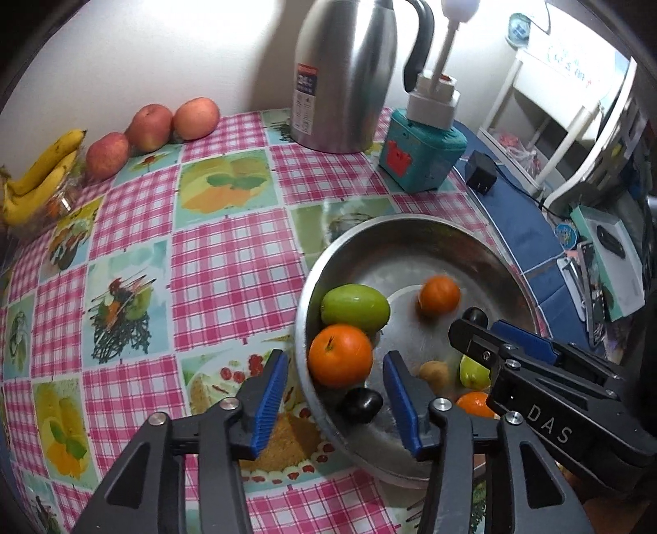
Operator: Taking 4.1 inches as the threshold, is the orange at (340,355) beyond it from the camera?
Robot: Yes
Operator: How far is the steel bowl at (410,222) from where the picture was taken?
Robot: 8.8 inches
Operator: Which is the more distant of the big green fruit at (355,308) and the surface at (292,156)?
Robot: The surface at (292,156)
Operator: What distance is the dark plum at (364,404) from the camera at?
Robot: 6.3 inches
